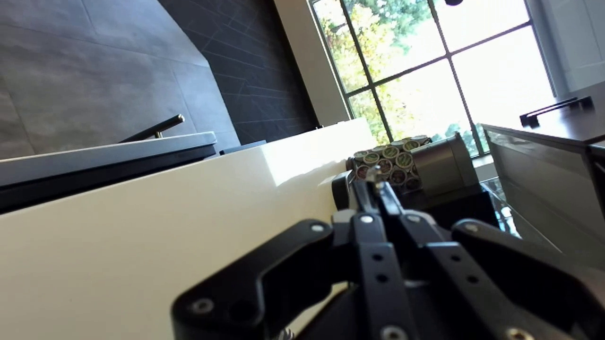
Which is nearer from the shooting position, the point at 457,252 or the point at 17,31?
the point at 457,252

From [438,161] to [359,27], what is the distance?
359.4 centimetres

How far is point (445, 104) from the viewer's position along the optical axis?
4076 millimetres

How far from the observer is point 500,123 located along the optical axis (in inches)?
67.62

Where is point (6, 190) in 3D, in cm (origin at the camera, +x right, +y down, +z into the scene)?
(-20.6, 1.3, 24.0)

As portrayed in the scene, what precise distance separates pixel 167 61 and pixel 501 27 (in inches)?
137.84

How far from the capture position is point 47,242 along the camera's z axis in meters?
0.202

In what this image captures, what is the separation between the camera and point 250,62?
2945 millimetres

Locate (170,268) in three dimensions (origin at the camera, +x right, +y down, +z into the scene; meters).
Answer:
(-0.109, 0.079, 0.282)

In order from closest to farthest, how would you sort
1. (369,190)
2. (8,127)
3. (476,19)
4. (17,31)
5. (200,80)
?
(369,190) < (8,127) < (17,31) < (200,80) < (476,19)

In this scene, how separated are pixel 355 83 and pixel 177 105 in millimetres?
2857

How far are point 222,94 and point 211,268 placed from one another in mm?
2095

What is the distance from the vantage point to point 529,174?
1.486m

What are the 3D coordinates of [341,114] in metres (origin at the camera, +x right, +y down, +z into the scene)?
(0.428, -0.681, 4.134)

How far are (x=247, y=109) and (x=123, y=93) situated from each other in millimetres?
1180

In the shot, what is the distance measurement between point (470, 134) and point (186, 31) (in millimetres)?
3333

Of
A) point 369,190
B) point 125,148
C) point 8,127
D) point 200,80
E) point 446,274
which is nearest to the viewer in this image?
point 446,274

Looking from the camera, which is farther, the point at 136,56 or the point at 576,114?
the point at 136,56

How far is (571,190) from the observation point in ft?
3.648

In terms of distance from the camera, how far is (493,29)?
3.707m

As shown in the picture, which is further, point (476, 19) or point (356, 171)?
point (476, 19)

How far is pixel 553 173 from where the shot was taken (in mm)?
1214

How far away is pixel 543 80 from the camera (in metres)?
3.707
